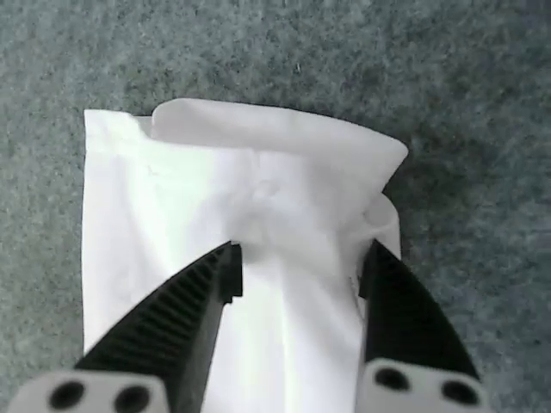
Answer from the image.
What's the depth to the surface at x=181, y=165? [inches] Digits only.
6
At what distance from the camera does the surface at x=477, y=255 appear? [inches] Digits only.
5
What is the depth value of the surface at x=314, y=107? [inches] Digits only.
6
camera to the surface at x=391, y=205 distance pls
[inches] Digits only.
5
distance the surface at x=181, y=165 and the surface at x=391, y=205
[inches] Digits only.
3
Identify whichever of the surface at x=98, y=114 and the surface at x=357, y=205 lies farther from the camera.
surface at x=98, y=114
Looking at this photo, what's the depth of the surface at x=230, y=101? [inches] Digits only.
6
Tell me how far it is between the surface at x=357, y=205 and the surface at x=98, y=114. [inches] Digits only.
5
